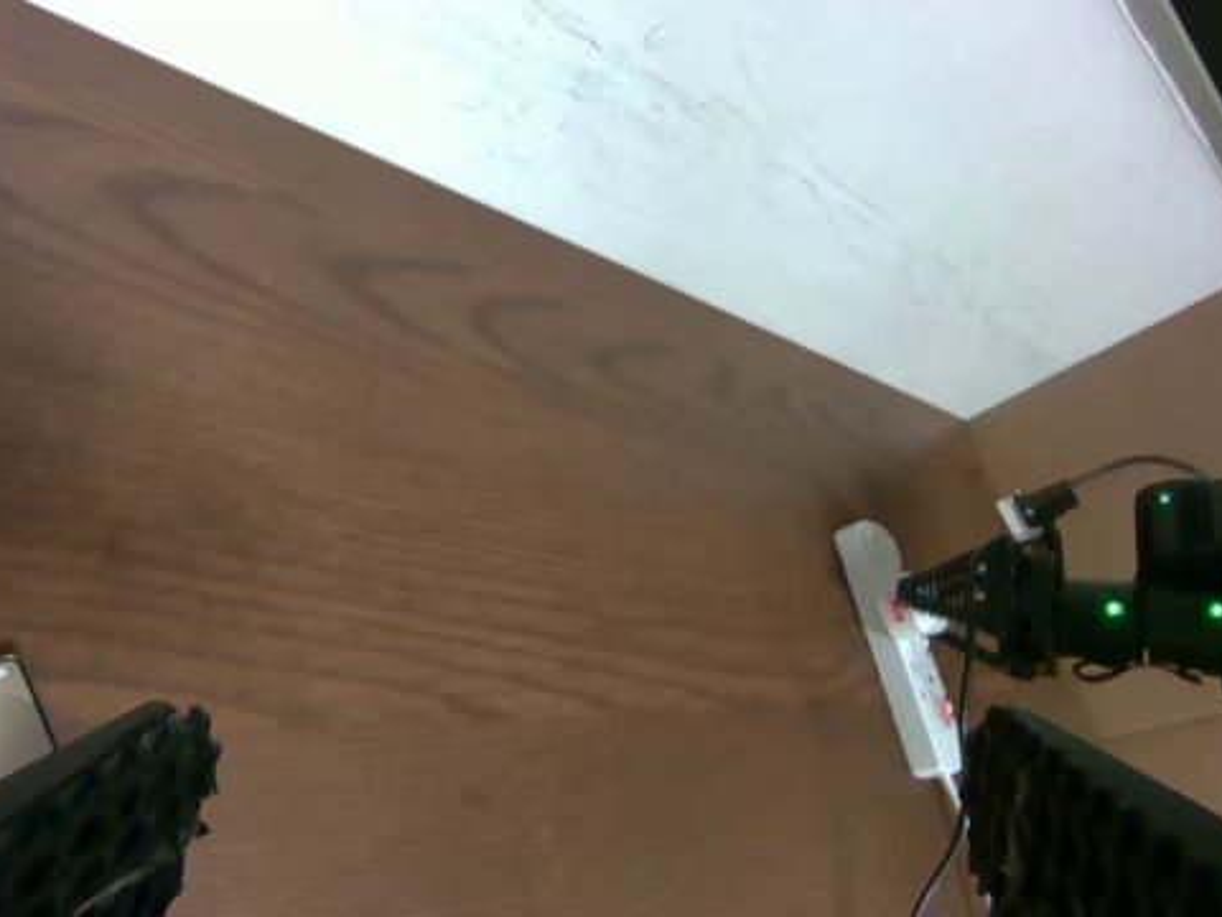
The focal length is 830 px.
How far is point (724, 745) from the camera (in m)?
0.508
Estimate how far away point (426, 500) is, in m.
0.434
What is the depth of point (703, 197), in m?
0.626
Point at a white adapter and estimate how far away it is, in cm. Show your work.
Location: (897, 627)
Edge pixels: (870, 524), (953, 772)
Size in the image = √((953 − 870)² + (772 − 524)²) = 262 px
Physical size ≈ 20.3 cm
Depth = focal length × physical size / size in the image = 830 × 20.3 / 262 = 64.3 cm
